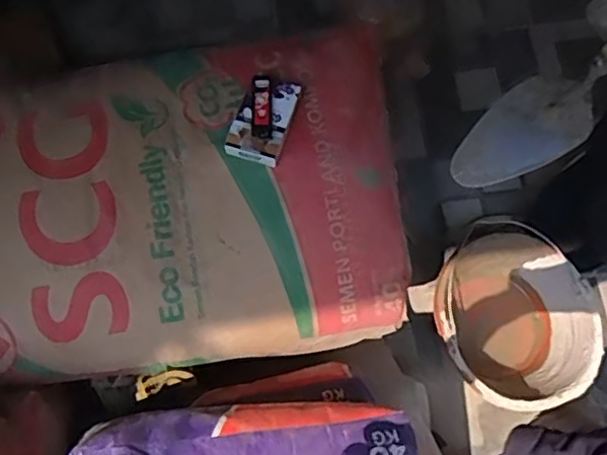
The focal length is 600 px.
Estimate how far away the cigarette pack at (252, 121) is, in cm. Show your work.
Endpoints: (276, 80), (247, 161)
Actual span ≈ 9.2 cm
Span in the image = √((276 - 247)² + (161 - 80)²) = 86 px
Distance from the camera = focal length · actual span / span in the image = 600 · 9.2 / 86 = 64.2 cm
